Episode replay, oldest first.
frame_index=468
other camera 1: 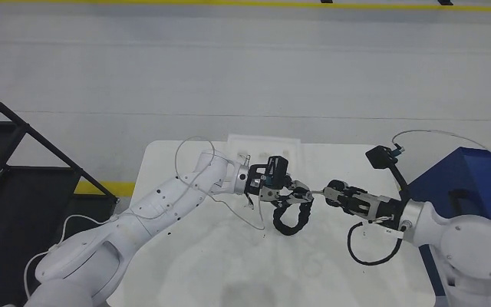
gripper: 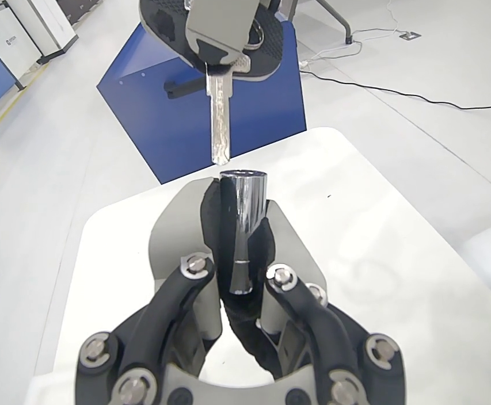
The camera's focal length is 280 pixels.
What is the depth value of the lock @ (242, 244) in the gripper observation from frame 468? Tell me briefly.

Roughly 10.7 centimetres from the viewpoint.

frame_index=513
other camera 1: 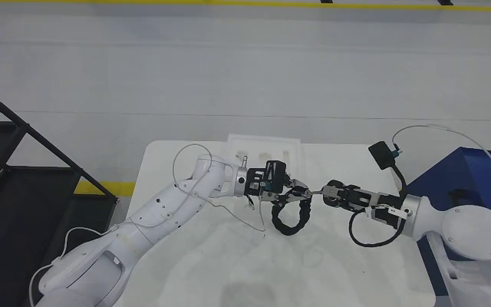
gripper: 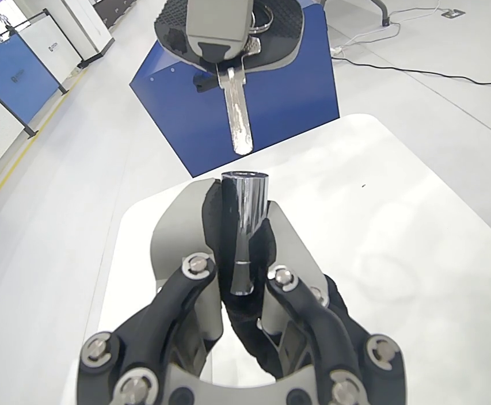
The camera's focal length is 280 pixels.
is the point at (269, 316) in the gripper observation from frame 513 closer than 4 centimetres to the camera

Nope.

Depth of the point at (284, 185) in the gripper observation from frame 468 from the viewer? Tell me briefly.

Somewhere near 53.1 centimetres.

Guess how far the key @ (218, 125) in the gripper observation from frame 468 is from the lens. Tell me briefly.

11.0 centimetres or so.

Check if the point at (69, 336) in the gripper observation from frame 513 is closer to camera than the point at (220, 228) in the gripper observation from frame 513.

Nope.

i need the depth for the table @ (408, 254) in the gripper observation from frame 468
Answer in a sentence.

It's roughly 37.3 centimetres from the lens.

